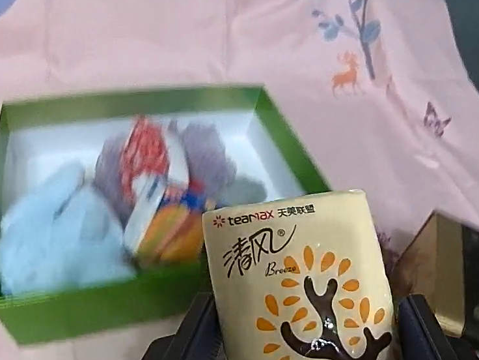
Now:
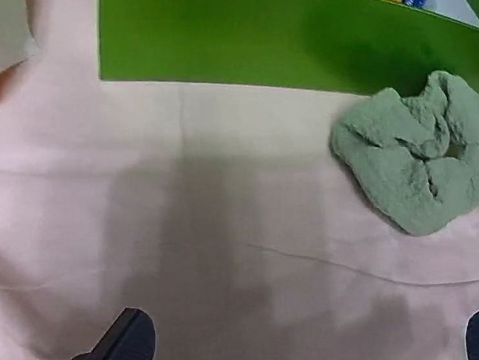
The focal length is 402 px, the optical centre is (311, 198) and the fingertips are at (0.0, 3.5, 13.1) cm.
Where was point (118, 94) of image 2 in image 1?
[34, 357]
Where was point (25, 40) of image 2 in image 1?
out of view
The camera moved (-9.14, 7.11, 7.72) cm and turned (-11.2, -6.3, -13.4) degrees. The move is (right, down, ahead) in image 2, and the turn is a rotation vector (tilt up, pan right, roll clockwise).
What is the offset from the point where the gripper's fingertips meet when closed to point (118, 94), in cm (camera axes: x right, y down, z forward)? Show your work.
Same point in image 1: (34, 357)
Lens distortion: too large to triangulate
Depth ≈ 17.4 cm
Right of the camera ≈ -9.4 cm
Down from the camera ≈ -5.0 cm
Offset = (right, down, depth) − fingertips = (-9.4, -5.0, 17.4) − (0.0, 3.5, 13.1) = (-9.4, -8.5, 4.3) cm
Would the fingertips close on that exact spot? no
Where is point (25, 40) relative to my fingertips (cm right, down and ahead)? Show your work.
Same point in image 1: out of view, so can't triangulate
Depth ≈ 15.6 cm
Right of the camera ≈ -14.8 cm
Down from the camera ≈ -8.1 cm
Offset = (right, down, depth) − fingertips = (-14.8, -8.1, 15.6) − (0.0, 3.5, 13.1) = (-14.8, -11.6, 2.5) cm
Would the fingertips close on that exact spot? no
